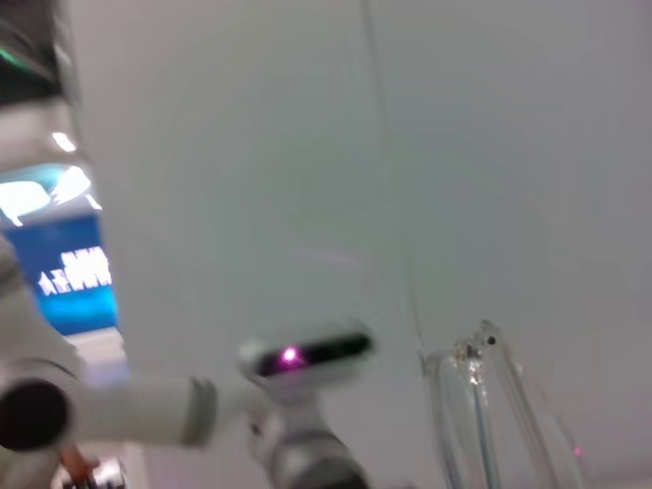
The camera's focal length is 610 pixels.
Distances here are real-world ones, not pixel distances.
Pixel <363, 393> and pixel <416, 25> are 45.8 centimeters apart.
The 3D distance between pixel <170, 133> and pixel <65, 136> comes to 517.0 centimeters.
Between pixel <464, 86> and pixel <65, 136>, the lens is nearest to pixel <464, 86>.
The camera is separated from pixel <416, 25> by 75.1 centimeters.
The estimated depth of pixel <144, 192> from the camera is 78.3 centimeters.
